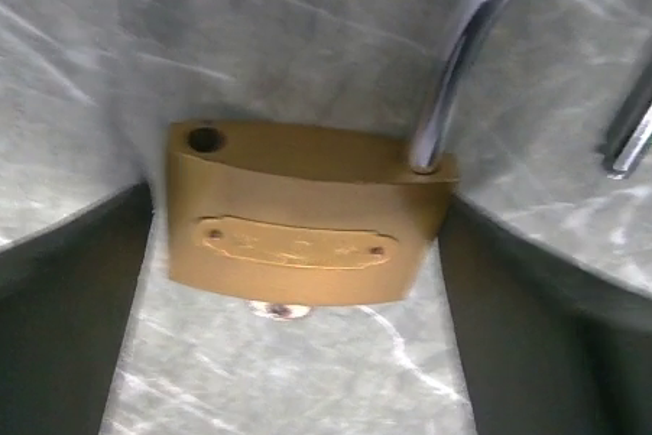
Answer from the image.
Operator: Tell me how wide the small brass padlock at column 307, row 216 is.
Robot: 6.4 cm
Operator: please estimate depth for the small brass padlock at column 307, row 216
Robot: 12.8 cm
